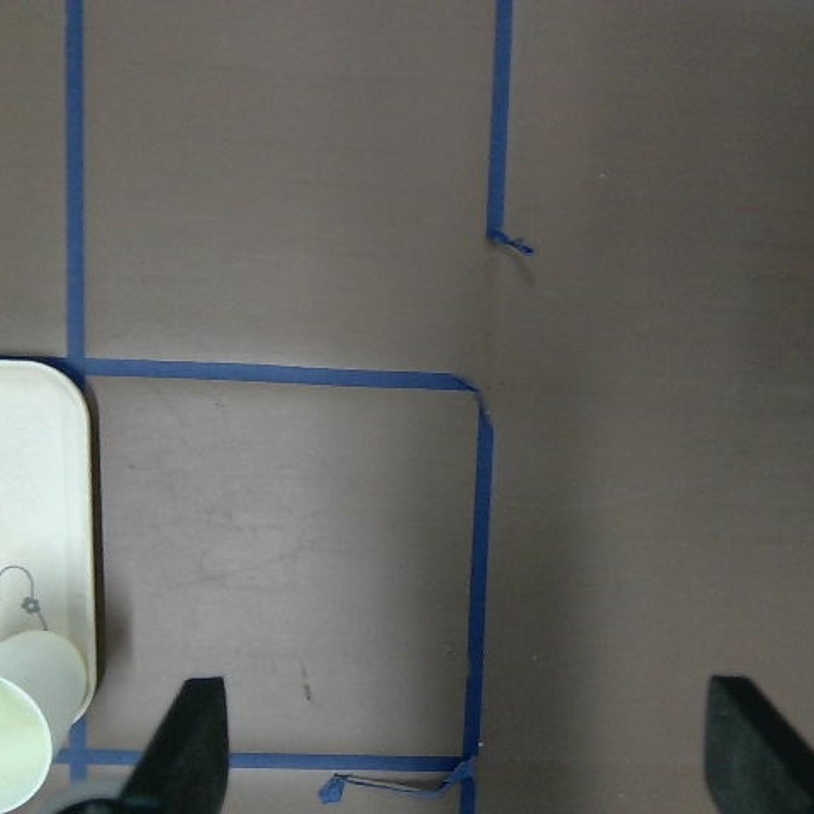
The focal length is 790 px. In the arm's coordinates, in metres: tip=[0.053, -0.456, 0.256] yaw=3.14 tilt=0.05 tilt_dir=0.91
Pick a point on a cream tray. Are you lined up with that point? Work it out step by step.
Cream tray: at (21, 441)
Going straight down, the gripper lands at: (453, 442)
Gap right in the picture ≈ -0.236 m
Gap up in the picture ≈ 0.005 m
Picture right, in the arm's axes = (cos(yaw), sin(yaw)) = (cos(3.14), sin(3.14)) = (-1.000, 0.002)
Picture up, in the arm's axes = (-sin(yaw), cos(yaw)) = (-0.002, -1.000)
Move = gap right × picture right + gap up × picture up = -0.236 × (-1.000, 0.002) + 0.005 × (-0.002, -1.000) = (0.236, -0.005) m
New position = tip + move = (0.053, -0.456) + (0.236, -0.005) = (0.289, -0.461) m
Distance to move = √(0.236² + (-0.005)²) = 0.236 m
Lined up (within 0.02 m)? 0.236 ≥ 0.02, so no
